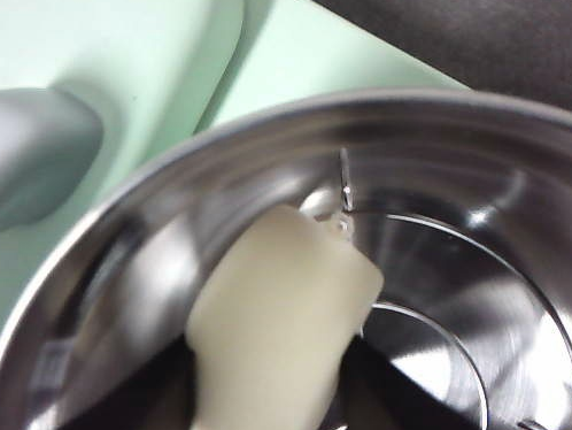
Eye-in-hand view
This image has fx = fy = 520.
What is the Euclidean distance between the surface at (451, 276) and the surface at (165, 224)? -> roughly 8.4 cm
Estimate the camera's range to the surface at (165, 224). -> roughly 13.8 cm
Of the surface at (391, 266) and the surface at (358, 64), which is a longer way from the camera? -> the surface at (358, 64)
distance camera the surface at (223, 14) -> roughly 15.3 cm
